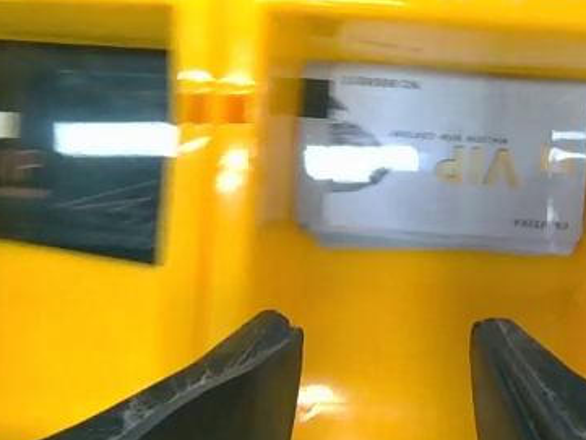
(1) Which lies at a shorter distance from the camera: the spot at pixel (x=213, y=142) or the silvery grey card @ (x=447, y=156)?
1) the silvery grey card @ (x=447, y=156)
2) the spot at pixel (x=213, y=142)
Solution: 2) the spot at pixel (x=213, y=142)
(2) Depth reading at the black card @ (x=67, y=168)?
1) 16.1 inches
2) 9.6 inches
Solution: 2) 9.6 inches
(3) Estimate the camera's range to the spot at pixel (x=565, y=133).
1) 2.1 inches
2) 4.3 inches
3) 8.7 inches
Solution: 3) 8.7 inches
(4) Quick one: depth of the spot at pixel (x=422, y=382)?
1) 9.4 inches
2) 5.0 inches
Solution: 1) 9.4 inches
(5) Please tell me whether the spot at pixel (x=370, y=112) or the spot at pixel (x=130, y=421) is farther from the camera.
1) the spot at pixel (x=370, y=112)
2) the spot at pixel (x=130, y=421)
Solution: 1) the spot at pixel (x=370, y=112)
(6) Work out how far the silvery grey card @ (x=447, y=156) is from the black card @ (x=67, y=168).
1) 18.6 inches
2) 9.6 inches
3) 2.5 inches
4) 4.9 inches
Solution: 4) 4.9 inches
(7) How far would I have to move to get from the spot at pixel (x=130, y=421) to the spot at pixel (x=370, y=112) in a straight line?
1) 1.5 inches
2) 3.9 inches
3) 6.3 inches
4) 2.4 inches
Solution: 3) 6.3 inches
